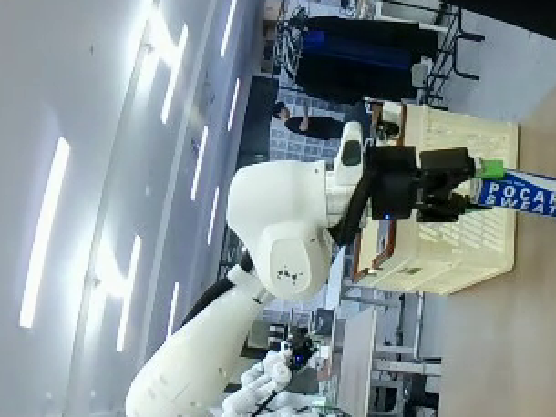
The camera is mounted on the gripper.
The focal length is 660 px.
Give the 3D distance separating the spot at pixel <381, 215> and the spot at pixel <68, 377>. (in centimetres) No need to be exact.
337 centimetres or so.
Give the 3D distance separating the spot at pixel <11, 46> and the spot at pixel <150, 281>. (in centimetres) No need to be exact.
269 centimetres or so.
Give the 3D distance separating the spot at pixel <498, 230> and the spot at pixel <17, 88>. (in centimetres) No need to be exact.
257 centimetres or so.
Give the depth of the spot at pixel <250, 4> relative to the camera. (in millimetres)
It's 5222 millimetres away.
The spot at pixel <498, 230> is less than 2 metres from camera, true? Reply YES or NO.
YES
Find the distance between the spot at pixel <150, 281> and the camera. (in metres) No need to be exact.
Somewhere near 5.16 metres.
